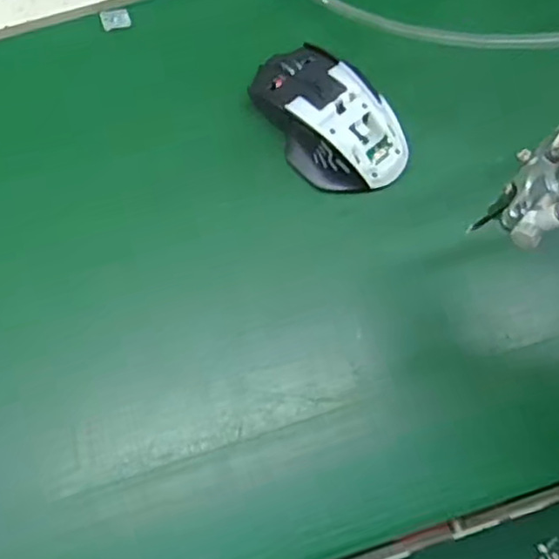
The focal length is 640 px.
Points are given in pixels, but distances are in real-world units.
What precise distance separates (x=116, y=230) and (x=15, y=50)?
0.23 metres

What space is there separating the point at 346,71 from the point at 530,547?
0.29 m

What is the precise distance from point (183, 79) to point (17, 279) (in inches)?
11.50

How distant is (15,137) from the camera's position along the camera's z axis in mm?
693

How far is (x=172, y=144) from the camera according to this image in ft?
2.38

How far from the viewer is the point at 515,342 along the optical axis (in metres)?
0.49

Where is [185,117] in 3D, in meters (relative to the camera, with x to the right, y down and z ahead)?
(-0.113, -0.193, 0.718)

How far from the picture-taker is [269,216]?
70.7 centimetres

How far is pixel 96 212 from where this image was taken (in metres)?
0.73

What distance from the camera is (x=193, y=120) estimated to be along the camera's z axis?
715 millimetres

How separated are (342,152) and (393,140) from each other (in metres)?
0.04

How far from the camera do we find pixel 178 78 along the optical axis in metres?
0.70

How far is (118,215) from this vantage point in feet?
2.41

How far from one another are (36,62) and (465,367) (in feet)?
1.77

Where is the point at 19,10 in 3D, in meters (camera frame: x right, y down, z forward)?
(-0.203, -0.211, 0.460)

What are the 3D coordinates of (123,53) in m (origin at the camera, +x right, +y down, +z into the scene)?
(-0.179, -0.260, 0.684)

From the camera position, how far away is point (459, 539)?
363 mm
